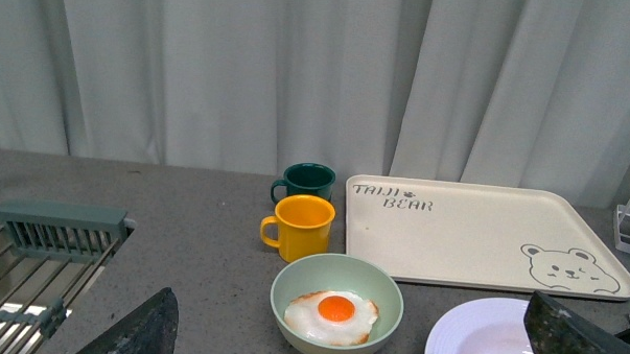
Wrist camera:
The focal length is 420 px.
> How far vertically does the plate @ <479, 340> sit from the gripper's forward line, in the gripper's own frame?
A) 10.0 inches up
B) 10.0 inches down
B)
> What side-to-side motion aligns the claw with the plate @ <479, 340>?
A) 6.6 inches right
B) 6.6 inches left
A)
> Determine the axial distance between the fingertips and the plate @ <479, 340>.
A) 9.4 inches
B) 5.8 inches
A)
